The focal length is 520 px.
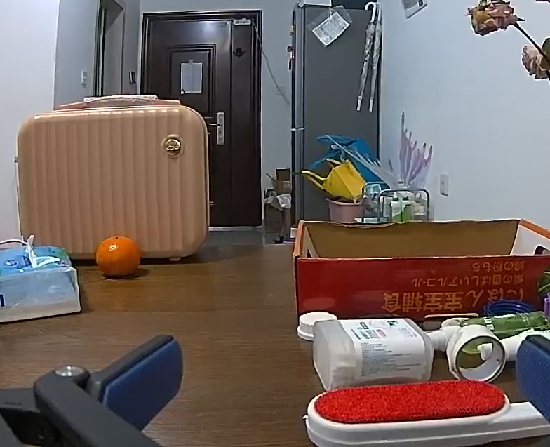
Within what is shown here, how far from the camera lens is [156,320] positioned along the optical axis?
0.56 meters

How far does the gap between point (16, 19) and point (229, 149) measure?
2.76 meters

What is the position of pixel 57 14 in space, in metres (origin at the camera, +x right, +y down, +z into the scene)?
(-1.327, -1.207, 2.746)

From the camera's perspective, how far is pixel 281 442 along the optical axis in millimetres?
329

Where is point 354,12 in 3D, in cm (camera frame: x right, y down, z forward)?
(50.7, -142.3, 330.6)

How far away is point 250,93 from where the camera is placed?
5.12 m

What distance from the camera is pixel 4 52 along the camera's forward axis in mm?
2747

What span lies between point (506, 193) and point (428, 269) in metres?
1.30

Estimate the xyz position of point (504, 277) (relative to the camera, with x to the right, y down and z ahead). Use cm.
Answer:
(24.1, 5.9, 51.7)

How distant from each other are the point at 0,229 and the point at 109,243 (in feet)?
8.64

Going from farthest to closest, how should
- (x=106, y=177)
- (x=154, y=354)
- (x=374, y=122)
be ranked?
(x=374, y=122), (x=106, y=177), (x=154, y=354)

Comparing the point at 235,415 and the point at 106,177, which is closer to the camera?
the point at 235,415

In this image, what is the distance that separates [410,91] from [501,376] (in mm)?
2547

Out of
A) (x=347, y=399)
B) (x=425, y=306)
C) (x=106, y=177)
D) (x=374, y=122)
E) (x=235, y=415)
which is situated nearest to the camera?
(x=347, y=399)

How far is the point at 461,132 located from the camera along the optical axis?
79.90 inches

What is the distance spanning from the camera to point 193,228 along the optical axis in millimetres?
806

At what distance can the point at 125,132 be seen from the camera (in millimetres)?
772

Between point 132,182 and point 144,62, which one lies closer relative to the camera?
point 132,182

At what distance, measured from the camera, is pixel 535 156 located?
143.5cm

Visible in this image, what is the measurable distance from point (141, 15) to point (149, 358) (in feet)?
17.75

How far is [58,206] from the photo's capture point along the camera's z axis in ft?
2.55

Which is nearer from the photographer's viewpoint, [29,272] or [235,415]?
[235,415]

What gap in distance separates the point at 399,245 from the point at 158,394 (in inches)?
25.74
